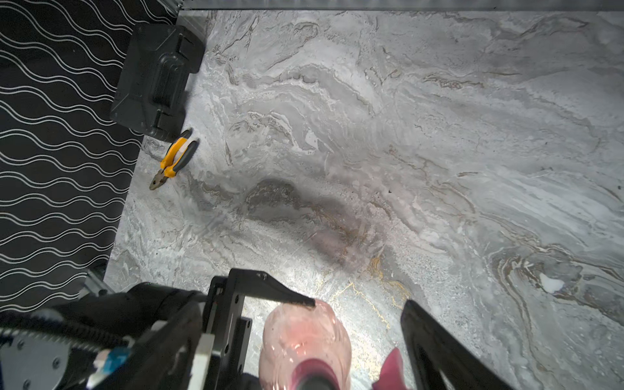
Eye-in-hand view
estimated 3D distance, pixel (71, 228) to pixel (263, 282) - 0.648 m.
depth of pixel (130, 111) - 0.500 m.
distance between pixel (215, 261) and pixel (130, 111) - 0.375 m.
